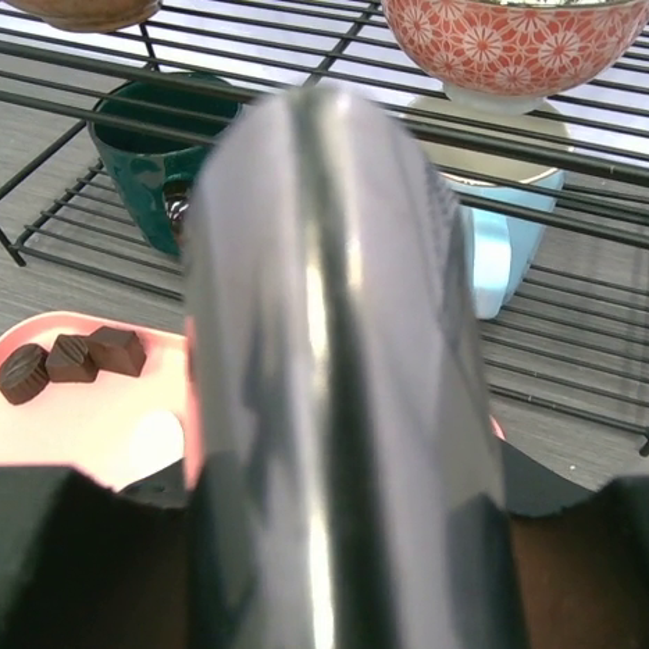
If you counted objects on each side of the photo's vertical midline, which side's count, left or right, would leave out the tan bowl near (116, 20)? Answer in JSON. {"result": "right"}
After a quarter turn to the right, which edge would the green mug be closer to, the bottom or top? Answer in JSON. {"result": "top"}
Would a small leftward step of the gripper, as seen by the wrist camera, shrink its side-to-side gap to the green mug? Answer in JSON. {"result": "yes"}
